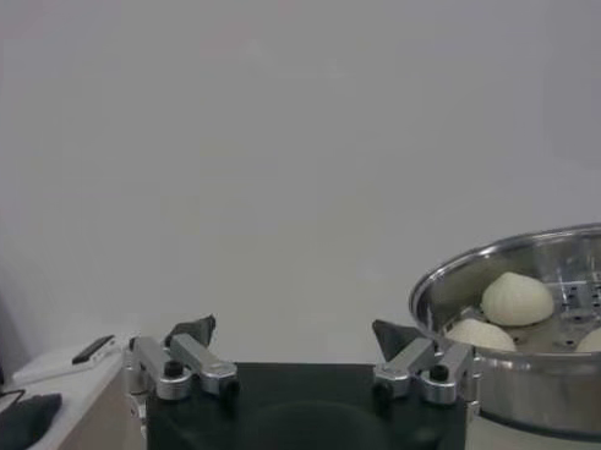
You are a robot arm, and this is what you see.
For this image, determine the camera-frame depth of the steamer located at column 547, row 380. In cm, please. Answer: 31.1
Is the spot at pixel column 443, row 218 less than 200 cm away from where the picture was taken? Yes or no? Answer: yes
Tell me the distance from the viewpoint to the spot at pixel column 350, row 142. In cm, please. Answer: 67.7
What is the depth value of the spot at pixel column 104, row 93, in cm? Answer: 67.2
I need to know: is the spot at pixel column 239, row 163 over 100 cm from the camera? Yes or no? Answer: no
